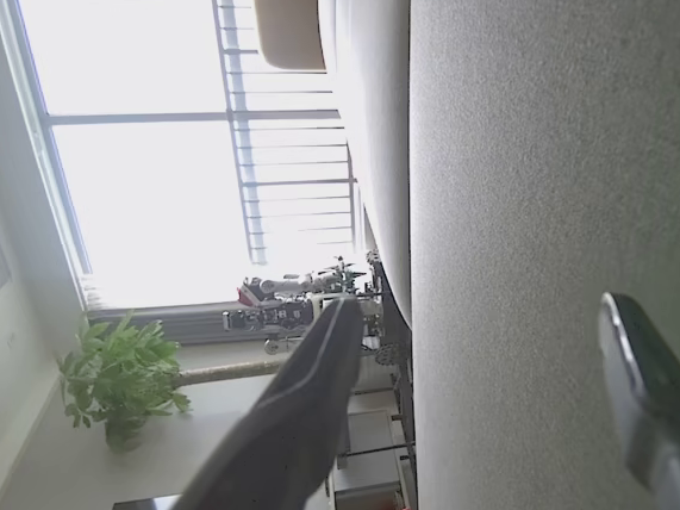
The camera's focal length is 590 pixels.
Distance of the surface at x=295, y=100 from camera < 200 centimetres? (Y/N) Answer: N
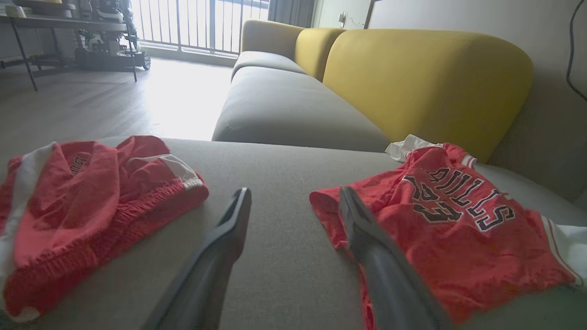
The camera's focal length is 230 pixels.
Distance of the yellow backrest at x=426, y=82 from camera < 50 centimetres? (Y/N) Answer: N
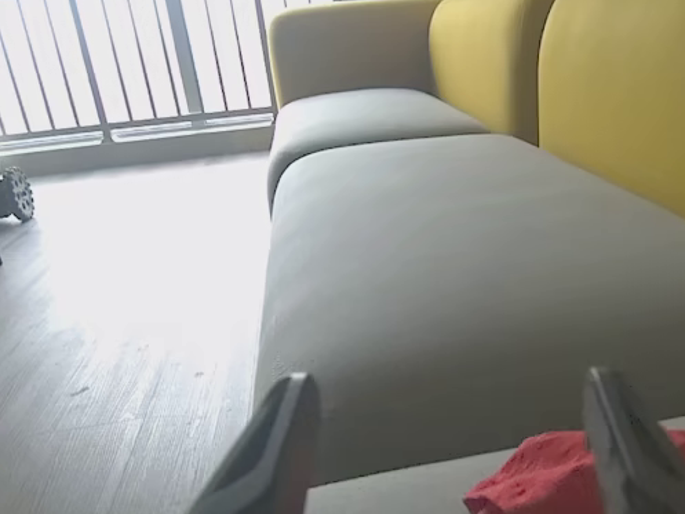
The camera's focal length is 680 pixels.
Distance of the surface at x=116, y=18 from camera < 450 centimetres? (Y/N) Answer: Y
